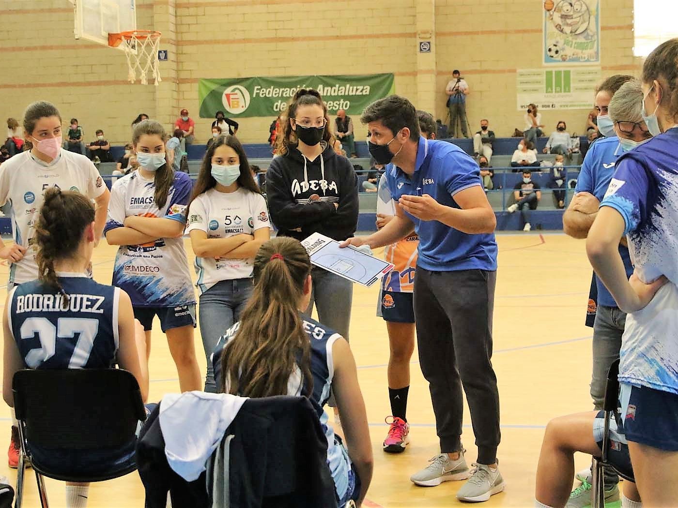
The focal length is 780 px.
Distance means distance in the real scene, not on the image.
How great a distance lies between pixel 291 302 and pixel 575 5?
18738mm

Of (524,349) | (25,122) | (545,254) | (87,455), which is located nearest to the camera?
(87,455)

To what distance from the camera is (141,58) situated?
1980 centimetres

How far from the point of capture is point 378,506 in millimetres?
3530

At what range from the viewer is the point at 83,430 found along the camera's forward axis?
267 centimetres

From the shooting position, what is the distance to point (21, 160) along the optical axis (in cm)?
425

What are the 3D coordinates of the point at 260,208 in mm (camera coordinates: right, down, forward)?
(-425, -249, 4266)

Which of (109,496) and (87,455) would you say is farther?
(109,496)

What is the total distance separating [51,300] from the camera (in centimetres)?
278

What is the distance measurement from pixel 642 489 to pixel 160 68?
19645 mm

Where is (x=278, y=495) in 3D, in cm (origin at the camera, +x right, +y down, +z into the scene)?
(-16, 63, 206)

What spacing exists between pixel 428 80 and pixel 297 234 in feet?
52.7

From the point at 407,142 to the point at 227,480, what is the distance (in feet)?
6.68

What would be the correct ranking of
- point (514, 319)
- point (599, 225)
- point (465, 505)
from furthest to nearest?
point (514, 319) > point (465, 505) > point (599, 225)

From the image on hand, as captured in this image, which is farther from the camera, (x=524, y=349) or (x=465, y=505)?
(x=524, y=349)

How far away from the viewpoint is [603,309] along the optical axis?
3.26 m

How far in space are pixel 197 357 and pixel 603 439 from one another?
178 inches

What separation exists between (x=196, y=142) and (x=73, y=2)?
22.0 feet

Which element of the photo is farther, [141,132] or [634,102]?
[141,132]

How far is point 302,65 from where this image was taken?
66.4ft

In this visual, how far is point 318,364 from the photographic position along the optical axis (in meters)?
2.32

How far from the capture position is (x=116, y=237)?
427cm

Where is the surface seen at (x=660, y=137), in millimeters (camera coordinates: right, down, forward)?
(805, -291, 1955)
